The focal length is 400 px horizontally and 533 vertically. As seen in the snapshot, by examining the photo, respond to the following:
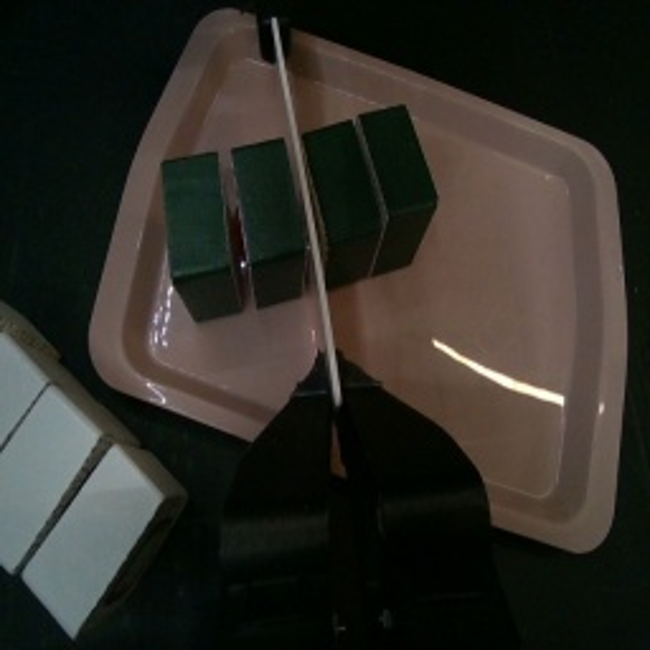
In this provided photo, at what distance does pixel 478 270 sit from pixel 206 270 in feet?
0.39

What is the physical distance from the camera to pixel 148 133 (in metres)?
0.17

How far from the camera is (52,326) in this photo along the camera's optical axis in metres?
0.16

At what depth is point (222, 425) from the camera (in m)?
0.15

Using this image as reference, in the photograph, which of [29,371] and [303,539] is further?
[29,371]

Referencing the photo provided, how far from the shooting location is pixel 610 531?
6.55 inches

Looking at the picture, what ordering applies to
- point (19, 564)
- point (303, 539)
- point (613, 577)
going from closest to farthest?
point (303, 539) < point (19, 564) < point (613, 577)

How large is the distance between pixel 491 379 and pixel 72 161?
19.6 cm

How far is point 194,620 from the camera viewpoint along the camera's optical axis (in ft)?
0.48

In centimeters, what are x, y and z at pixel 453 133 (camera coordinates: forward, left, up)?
(18.9, -6.1, 7.0)

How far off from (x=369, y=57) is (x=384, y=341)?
100mm

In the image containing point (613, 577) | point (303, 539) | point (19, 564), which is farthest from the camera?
point (613, 577)

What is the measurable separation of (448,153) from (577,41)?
0.10 m

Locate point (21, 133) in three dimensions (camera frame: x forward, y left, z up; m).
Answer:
(0.173, 0.134, 0.064)

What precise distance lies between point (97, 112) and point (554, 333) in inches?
8.64

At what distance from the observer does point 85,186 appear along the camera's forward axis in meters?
0.17

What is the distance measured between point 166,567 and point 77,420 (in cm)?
5.6

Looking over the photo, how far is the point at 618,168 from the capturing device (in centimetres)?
20.0

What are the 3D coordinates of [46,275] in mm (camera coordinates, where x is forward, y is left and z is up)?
(163, 115, 16)

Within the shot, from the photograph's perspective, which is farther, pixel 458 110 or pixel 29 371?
pixel 458 110

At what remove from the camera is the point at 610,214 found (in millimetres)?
179

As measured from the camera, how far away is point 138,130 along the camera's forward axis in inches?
7.03

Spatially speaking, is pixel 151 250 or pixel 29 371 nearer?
pixel 29 371
